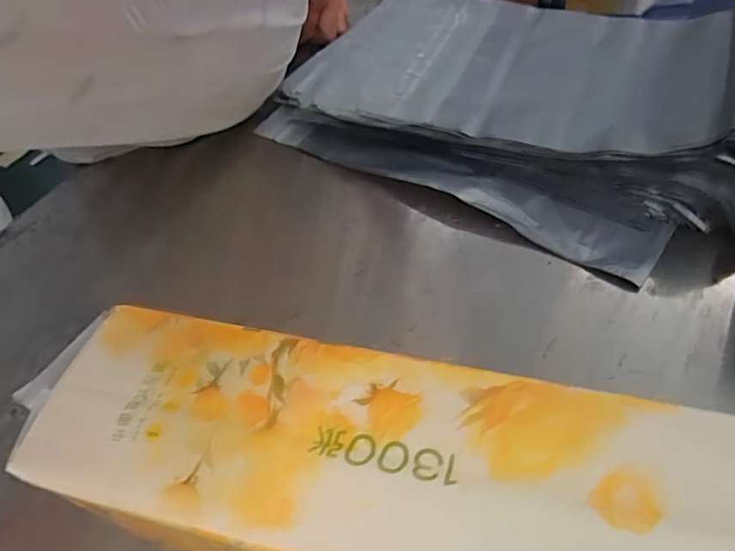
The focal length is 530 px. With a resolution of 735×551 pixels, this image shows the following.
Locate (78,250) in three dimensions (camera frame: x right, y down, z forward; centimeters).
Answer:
(-25.7, -2.1, 49.3)

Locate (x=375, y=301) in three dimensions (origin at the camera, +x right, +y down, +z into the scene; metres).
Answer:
(0.011, 0.033, 0.664)

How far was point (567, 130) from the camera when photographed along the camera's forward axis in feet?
1.47

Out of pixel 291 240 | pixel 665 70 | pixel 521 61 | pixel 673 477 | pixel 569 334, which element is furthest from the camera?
pixel 291 240

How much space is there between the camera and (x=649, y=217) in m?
0.43

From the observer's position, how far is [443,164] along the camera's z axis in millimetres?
493

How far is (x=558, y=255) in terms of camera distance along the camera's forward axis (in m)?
0.42

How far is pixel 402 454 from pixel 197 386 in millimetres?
96

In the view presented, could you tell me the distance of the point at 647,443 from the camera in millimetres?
195

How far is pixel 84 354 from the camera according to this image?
25.4cm

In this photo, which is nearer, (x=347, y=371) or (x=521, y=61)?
(x=347, y=371)

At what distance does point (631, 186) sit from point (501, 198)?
0.11 metres

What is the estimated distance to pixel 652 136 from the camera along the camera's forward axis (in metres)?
0.42

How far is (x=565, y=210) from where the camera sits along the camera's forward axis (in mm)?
450

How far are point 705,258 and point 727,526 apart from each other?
286 millimetres

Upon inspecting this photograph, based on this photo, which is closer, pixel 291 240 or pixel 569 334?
pixel 569 334

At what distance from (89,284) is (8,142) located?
176mm

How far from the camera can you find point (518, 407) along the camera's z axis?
0.21 metres

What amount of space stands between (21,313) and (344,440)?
36.5cm

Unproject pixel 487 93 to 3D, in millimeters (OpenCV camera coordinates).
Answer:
(115, -172, 501)

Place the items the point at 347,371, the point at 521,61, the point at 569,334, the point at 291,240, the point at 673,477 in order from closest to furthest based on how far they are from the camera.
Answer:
the point at 673,477 < the point at 347,371 < the point at 569,334 < the point at 521,61 < the point at 291,240

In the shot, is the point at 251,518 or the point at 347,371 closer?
the point at 251,518

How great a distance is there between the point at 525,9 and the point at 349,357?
1.703 ft
